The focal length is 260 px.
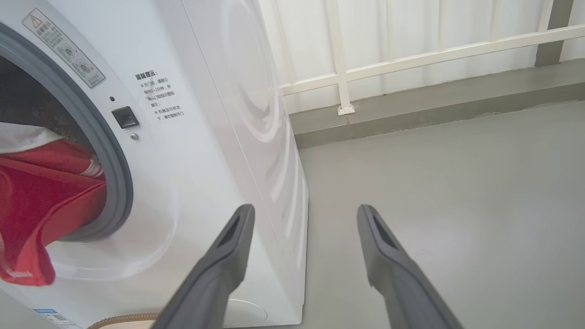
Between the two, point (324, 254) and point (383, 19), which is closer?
point (324, 254)

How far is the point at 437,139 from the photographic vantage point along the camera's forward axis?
37.41 inches

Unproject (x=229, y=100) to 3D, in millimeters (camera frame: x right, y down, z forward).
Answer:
(-77, -78, 327)

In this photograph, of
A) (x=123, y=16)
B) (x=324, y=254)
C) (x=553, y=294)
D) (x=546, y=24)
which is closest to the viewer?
(x=123, y=16)

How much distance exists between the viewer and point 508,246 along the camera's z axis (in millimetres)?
517

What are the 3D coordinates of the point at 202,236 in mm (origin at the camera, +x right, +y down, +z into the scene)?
(-124, 99, 349)

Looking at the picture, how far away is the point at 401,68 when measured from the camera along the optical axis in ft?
3.564

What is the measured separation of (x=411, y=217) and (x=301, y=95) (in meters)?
0.769

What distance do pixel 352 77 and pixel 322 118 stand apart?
0.686 ft

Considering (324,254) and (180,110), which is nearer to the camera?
(180,110)

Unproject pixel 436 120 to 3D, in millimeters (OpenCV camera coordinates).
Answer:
(566, -172, 1028)

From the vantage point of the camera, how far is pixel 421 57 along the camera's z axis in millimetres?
1065

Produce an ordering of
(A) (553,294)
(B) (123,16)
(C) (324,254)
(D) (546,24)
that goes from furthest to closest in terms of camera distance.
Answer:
(D) (546,24), (C) (324,254), (A) (553,294), (B) (123,16)

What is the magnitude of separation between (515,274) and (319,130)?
0.801 m

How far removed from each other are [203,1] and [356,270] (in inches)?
21.78

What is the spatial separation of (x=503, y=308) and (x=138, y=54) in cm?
64.4

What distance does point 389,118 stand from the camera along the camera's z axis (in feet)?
3.443

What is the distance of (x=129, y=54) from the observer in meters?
0.237

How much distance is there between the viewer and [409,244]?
1.939ft

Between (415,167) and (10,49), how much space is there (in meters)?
0.904

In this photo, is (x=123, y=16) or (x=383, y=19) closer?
(x=123, y=16)

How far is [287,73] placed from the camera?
1148mm

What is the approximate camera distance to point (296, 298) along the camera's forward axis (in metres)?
0.456
